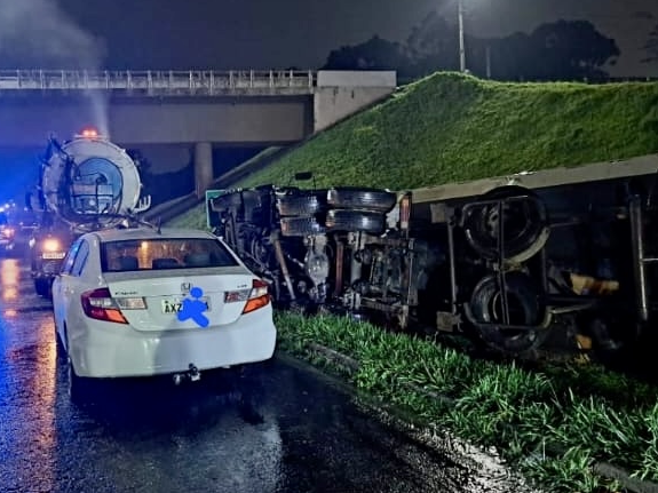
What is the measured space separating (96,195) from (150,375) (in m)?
10.7

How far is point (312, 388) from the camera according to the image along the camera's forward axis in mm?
6448

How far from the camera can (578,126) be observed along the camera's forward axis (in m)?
21.7

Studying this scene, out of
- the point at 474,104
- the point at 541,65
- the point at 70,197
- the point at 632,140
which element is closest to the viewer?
the point at 70,197

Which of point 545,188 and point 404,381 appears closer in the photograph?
point 404,381

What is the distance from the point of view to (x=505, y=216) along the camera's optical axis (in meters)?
6.80

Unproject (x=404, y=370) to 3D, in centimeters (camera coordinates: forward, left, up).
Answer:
(620, -69, -114)

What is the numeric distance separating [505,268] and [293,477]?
10.8 ft

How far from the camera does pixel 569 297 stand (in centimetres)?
630

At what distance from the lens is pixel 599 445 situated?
428 cm

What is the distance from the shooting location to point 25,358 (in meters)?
8.12

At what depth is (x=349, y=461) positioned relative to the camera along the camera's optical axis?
4530mm

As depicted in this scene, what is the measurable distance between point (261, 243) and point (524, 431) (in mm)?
6977

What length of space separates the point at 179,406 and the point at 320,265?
12.0 ft

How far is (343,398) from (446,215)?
254 centimetres

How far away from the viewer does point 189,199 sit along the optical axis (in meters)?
45.4

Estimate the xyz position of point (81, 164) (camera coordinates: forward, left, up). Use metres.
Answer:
(15.19, 5.72, 1.91)

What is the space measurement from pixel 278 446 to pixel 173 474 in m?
0.85

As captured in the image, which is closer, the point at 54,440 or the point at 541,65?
the point at 54,440

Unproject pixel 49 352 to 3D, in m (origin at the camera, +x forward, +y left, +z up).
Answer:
(8.44, 3.63, -1.38)

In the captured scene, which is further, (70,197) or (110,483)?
(70,197)

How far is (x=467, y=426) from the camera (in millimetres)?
4961

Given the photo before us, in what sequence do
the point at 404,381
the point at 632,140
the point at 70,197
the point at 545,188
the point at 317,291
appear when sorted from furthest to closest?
the point at 632,140 > the point at 70,197 > the point at 317,291 > the point at 545,188 > the point at 404,381
